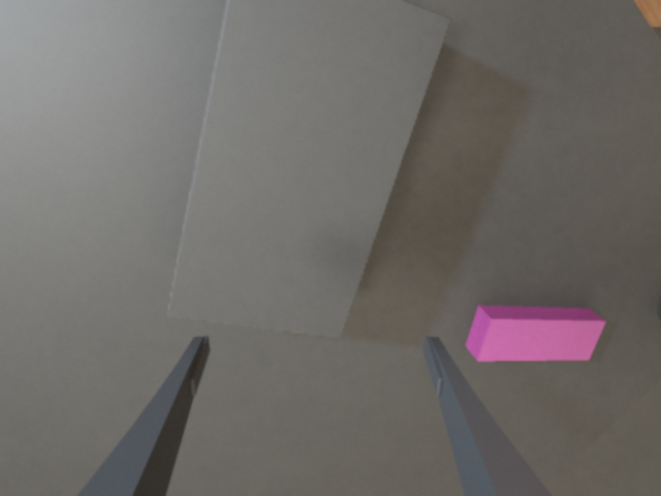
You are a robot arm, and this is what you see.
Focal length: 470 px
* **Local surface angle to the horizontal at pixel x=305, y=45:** 0°
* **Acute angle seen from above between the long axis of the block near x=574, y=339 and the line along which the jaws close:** 8°
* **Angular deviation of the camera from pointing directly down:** 28°
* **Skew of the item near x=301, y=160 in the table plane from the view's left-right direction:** 73°
